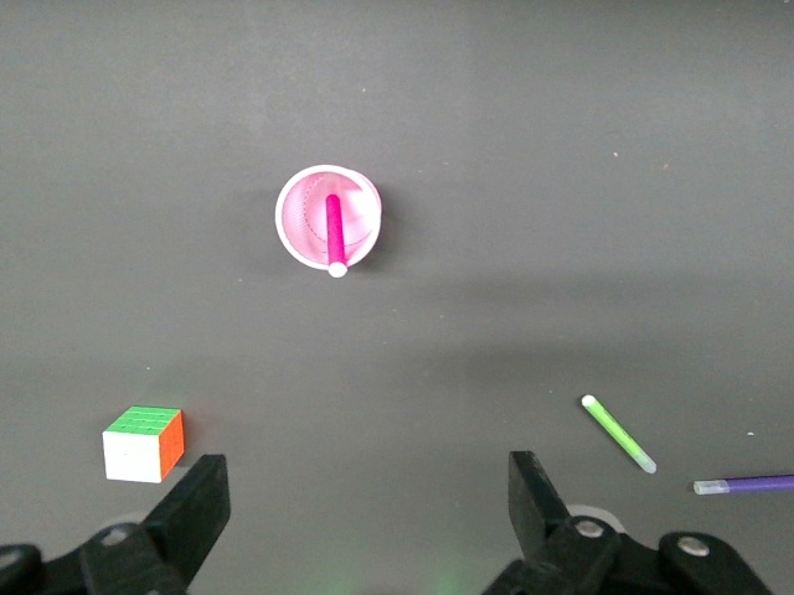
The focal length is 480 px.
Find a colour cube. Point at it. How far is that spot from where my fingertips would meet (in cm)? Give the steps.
Where the fingertips would meet: at (370, 484), depth: about 16.4 cm
Colour cube: at (145, 443), depth: about 51.9 cm
Ahead = object depth - fingertip depth = 51.9 - 16.4 = 35.5 cm
Right of the fingertips: about -26.7 cm
Down from the fingertips: about 9.0 cm
Straight-line distance = sqrt(ahead^2 + right^2 + down^2) = sqrt(35.5^2 + (-26.7)^2 + 9.0^2) = 45.3 cm
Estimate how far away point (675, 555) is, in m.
0.09
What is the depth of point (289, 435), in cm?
58.2
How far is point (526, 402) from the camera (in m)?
0.57
